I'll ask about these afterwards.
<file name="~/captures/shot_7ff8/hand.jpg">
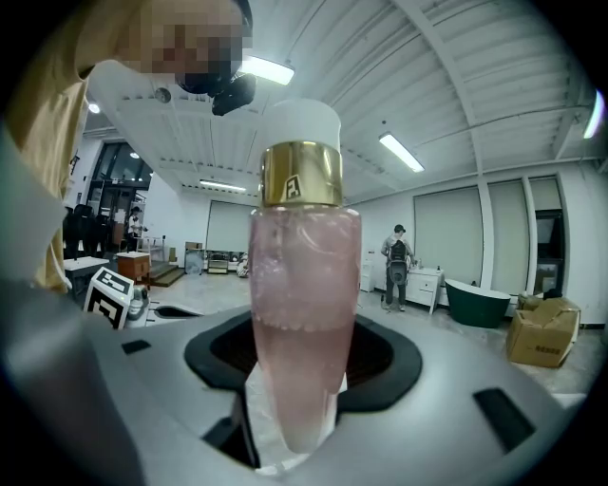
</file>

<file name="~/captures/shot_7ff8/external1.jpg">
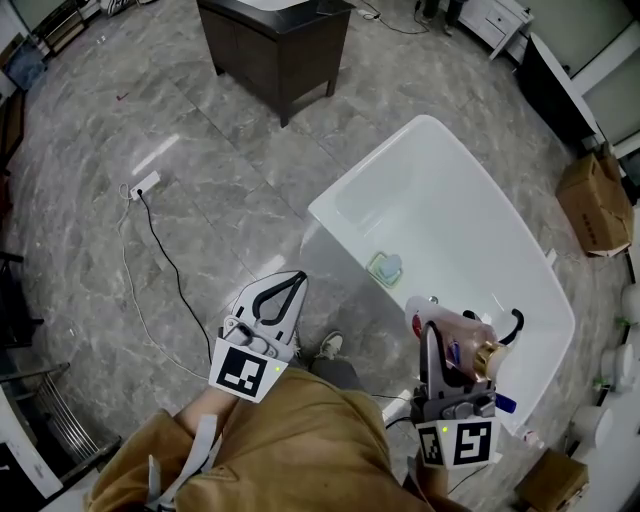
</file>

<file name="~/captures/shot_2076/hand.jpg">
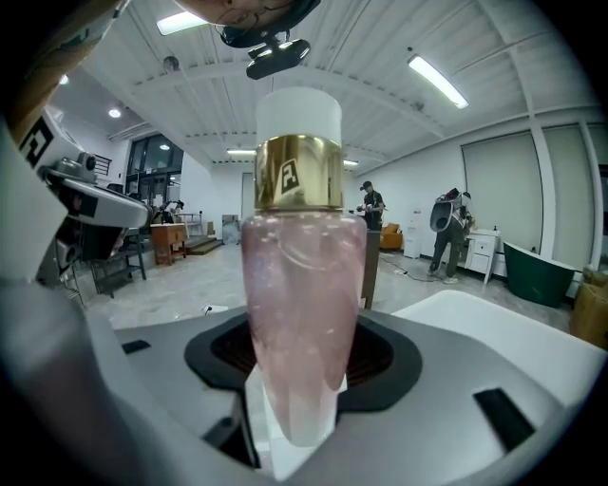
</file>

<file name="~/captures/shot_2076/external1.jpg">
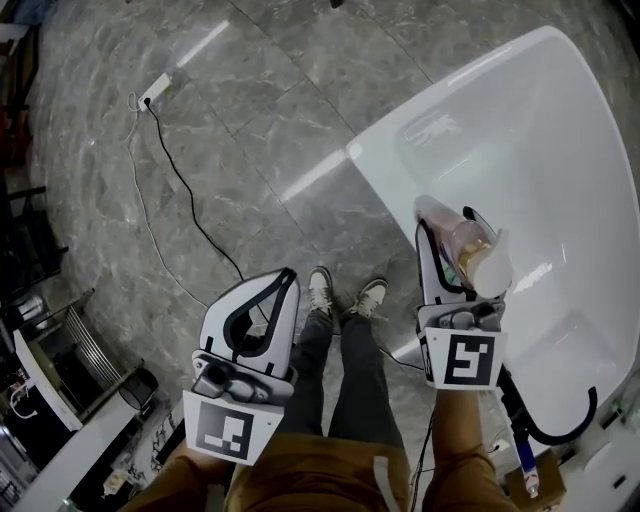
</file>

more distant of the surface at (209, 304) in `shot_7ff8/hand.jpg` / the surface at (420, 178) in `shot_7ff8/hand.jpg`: The surface at (420, 178) in `shot_7ff8/hand.jpg`.
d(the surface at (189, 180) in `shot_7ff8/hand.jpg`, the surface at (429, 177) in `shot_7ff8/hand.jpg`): 6.37 metres.
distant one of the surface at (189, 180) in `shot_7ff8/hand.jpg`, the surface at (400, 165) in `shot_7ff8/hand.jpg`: The surface at (189, 180) in `shot_7ff8/hand.jpg`.
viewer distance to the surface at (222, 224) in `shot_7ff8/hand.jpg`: 4.75 metres.
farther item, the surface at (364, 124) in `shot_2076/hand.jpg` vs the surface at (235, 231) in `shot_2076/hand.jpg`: The surface at (235, 231) in `shot_2076/hand.jpg`.
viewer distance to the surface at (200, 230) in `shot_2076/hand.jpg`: 4.54 metres.
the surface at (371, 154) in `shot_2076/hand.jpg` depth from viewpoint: 3.43 metres.
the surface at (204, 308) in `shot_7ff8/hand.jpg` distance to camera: 2.03 metres.
